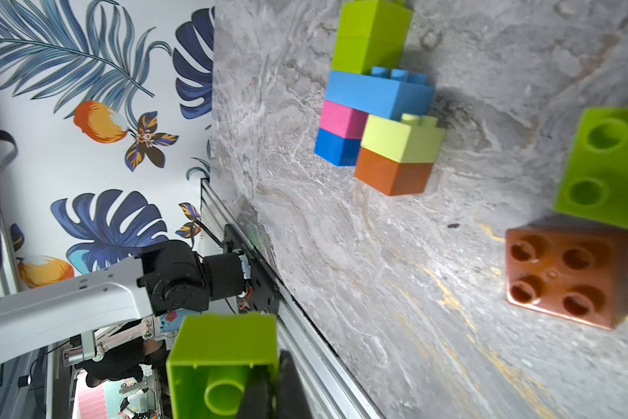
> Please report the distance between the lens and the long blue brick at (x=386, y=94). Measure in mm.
160 mm
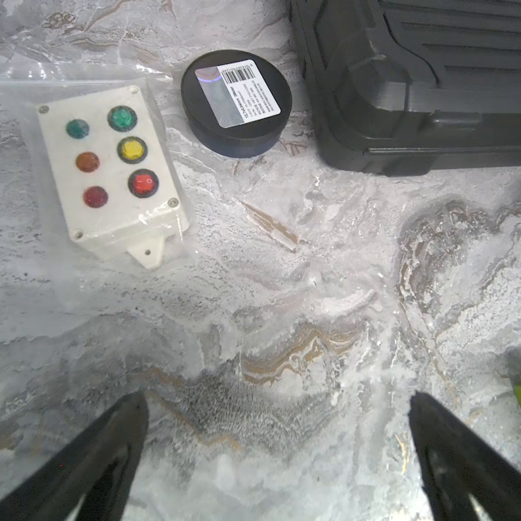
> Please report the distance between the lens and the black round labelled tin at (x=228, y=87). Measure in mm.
219 mm
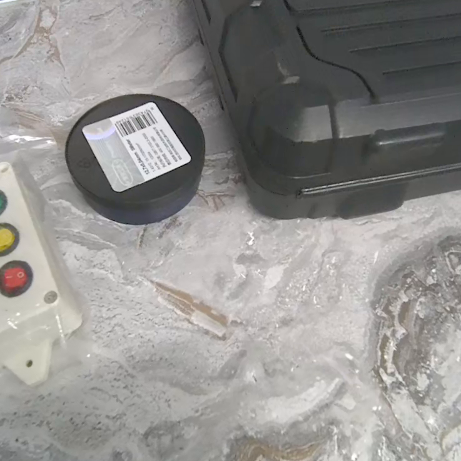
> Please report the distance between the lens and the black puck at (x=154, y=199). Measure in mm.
235 mm
